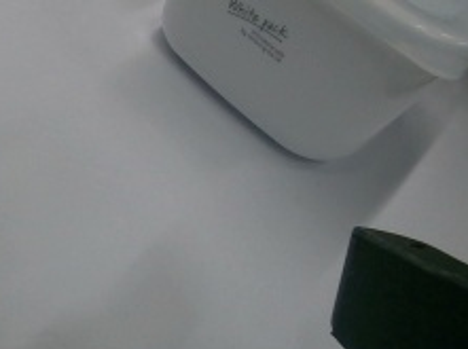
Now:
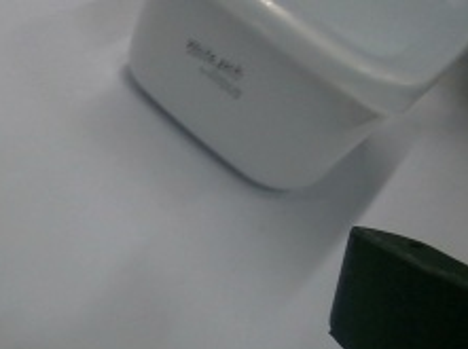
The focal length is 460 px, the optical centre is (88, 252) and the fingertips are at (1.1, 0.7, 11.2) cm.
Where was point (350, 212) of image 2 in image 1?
[384, 188]
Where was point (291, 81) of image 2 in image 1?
[340, 42]
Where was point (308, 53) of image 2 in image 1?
[363, 10]
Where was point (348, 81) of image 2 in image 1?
[403, 41]
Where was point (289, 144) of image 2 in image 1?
[331, 111]
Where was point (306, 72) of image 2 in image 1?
[357, 32]
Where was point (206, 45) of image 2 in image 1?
[249, 4]
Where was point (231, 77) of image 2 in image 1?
[275, 38]
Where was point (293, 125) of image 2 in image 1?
[337, 90]
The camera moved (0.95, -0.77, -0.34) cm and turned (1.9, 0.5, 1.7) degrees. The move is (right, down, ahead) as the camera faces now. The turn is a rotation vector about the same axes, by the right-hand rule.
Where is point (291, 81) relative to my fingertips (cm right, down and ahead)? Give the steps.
Same point in image 1: (340, 42)
Lens distortion: small
With the camera's turn undone = (340, 42) rotated by (-1.9, -0.5, -1.7) degrees = (325, 54)
Disparity in x = 325 - 291 = 34 px
Pixels from centre = 325 - 88 = 237 px
Depth = (focal length * move right - pixels from centre * move ahead) / disparity = (460 * 0.95 - 237 * (-0.34)) / 34 = (437 - (-80.58)) / 34 = 517.58 / 34 = 15.2 cm
Right of the camera = (x - centre x) * depth / focal length = (291 - 88) * 15.2 / 460 = 6.7 cm
Down from the camera = (y - centre y) * depth / focal length = (81 - 252) * 15.2 / 460 = -5.7 cm
From the fingertips = (right, down, depth) - fingertips = (6.7, -5.7, 15.2) - (1.1, 0.7, 11.2) = (5.6, -6.4, 4.0) cm
Is that point where the fingertips would close? no
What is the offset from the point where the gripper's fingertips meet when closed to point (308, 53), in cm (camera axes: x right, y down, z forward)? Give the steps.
Same point in image 1: (363, 10)
Lens distortion: small
With the camera's turn undone = (363, 10) rotated by (-1.9, -0.5, -1.7) degrees = (346, 23)
Disparity in x = 346 - 308 = 38 px
Pixels from centre = 346 - 88 = 258 px
Depth = (focal length * move right - pixels from centre * move ahead) / disparity = (460 * 0.95 - 258 * (-0.34)) / 38 = (437 - (-87.72)) / 38 = 524.72 / 38 = 13.8 cm
Right of the camera = (x - centre x) * depth / focal length = (308 - 88) * 13.8 / 460 = 6.6 cm
Down from the camera = (y - centre y) * depth / focal length = (53 - 252) * 13.8 / 460 = -6.0 cm
From the fingertips = (right, down, depth) - fingertips = (6.6, -6.0, 13.8) - (1.1, 0.7, 11.2) = (5.5, -6.7, 2.6) cm
Is that point where the fingertips would close? no
